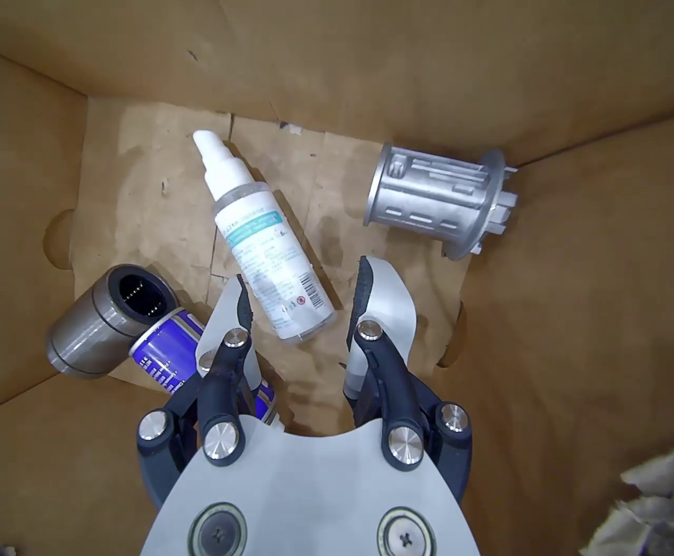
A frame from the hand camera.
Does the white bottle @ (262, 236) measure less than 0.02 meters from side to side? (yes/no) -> no
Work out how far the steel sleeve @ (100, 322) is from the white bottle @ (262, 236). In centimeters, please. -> approx 10.5 centimeters
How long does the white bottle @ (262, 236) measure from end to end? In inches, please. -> 5.4 inches or so.
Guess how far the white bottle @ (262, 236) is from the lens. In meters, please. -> Roughly 0.142 meters.
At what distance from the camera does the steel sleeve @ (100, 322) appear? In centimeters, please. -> About 14.7 centimeters from the camera.
